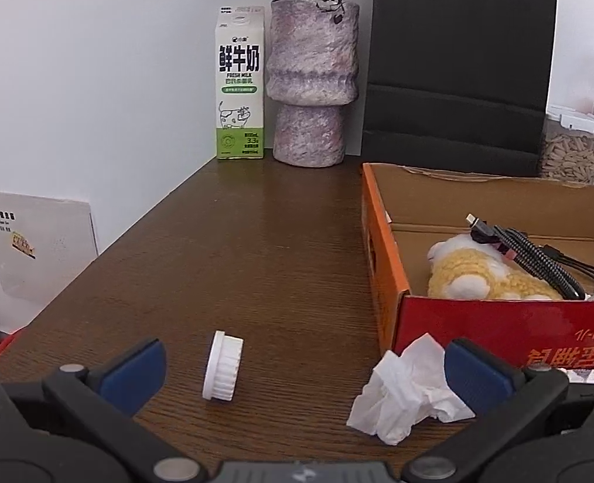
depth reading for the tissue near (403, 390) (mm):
181
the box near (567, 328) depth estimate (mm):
223
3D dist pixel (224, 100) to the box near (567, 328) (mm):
544
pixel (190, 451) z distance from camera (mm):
212
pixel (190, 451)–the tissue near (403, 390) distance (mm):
119
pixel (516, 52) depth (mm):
489
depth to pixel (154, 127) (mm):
771
